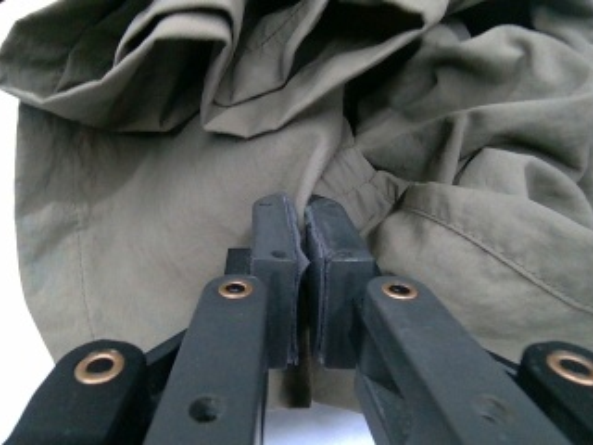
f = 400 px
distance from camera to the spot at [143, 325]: 0.13 m
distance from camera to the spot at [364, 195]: 0.12 m
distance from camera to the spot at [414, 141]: 0.13 m
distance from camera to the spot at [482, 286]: 0.10 m
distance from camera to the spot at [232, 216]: 0.12 m
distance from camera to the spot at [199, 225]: 0.13 m
